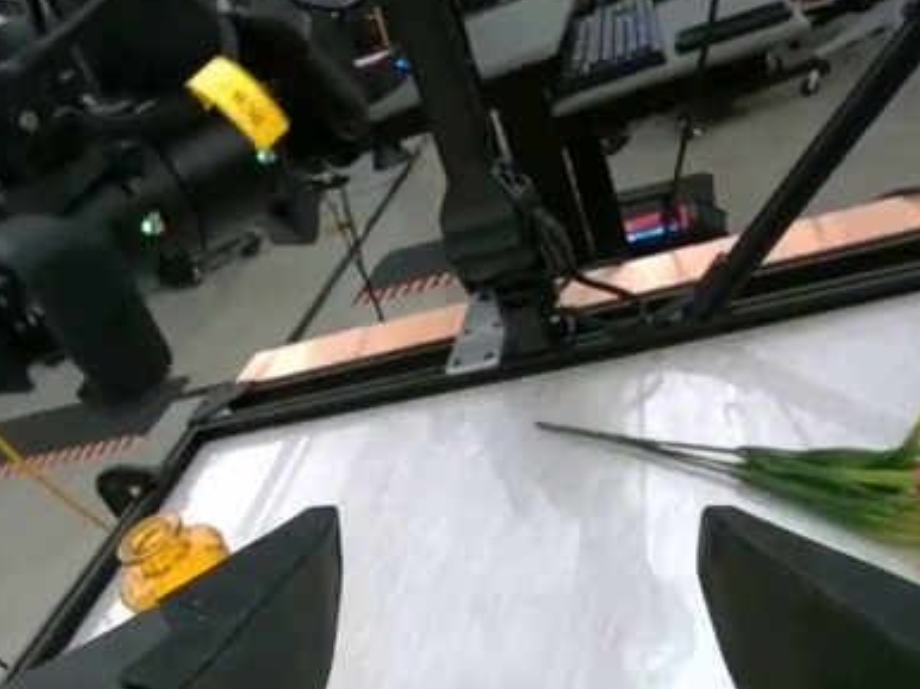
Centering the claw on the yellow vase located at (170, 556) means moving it 195 millimeters left and 200 millimeters down.
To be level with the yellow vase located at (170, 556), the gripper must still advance 344 millimeters.
